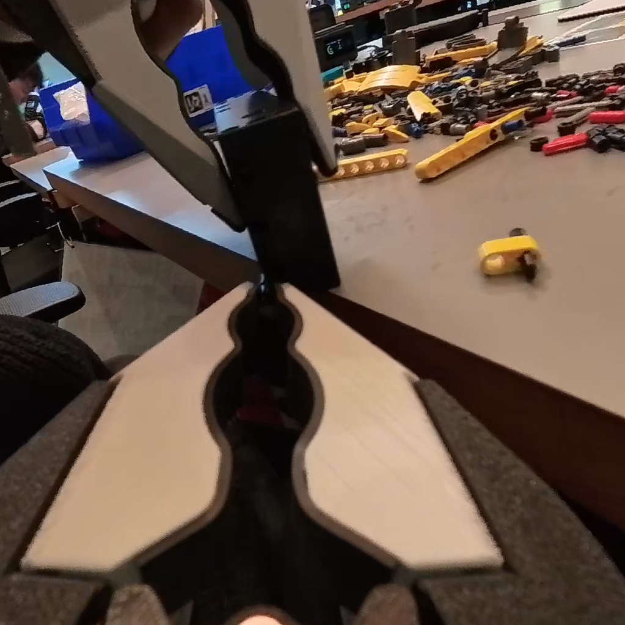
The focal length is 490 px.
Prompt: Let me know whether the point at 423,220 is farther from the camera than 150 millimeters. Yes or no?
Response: yes

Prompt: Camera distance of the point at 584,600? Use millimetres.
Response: The depth is 62 millimeters.

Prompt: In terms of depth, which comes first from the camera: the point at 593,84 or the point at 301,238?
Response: The point at 301,238, I think.

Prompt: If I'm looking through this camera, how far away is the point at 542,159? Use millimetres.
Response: 219 millimeters or so.

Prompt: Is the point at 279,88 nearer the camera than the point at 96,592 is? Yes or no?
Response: no

